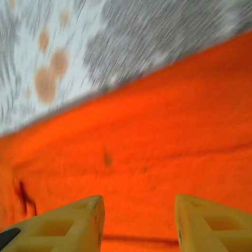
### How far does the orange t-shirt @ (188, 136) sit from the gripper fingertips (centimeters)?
9.6 cm

